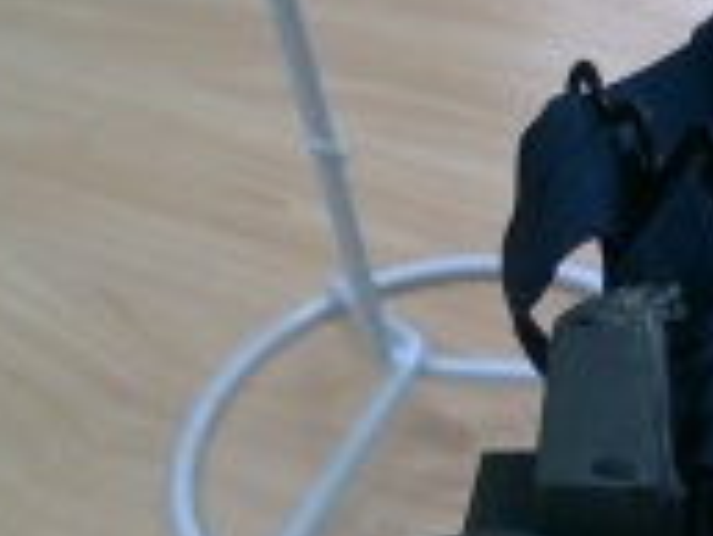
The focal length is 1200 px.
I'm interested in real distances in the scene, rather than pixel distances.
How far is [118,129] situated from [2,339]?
4.43 inches

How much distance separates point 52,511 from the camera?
0.323m

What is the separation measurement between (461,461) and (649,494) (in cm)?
23.2

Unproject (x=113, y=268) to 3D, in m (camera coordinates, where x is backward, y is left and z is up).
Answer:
(-0.401, 0.072, -0.001)

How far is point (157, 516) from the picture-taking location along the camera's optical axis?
0.313 metres

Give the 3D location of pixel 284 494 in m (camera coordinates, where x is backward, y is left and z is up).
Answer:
(-0.309, 0.017, -0.057)

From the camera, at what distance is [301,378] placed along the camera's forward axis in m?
0.341

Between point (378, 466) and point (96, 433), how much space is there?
8.1 centimetres

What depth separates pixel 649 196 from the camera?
4.61 inches

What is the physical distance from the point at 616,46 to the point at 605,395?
0.385m

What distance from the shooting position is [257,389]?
341 millimetres

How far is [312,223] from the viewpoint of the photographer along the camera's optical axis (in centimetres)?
39.9

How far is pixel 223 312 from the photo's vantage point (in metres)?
0.372

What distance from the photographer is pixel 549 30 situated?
0.468 metres

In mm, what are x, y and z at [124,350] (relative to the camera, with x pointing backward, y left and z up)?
(-367, 63, -24)

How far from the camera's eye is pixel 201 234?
0.406m
